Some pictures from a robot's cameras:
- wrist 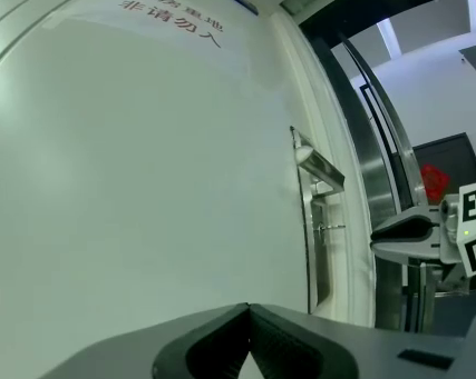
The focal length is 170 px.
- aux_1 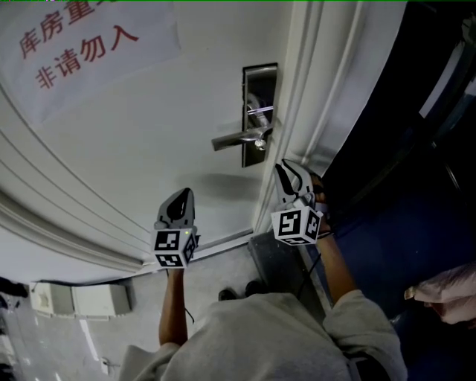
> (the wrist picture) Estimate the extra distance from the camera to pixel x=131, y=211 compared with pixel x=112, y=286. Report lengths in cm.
2.7
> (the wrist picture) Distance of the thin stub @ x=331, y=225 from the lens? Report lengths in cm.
29.6
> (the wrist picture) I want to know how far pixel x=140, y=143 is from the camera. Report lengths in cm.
14.4
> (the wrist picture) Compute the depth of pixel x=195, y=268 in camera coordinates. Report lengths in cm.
13.5
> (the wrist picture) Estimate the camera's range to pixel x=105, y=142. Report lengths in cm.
12.5
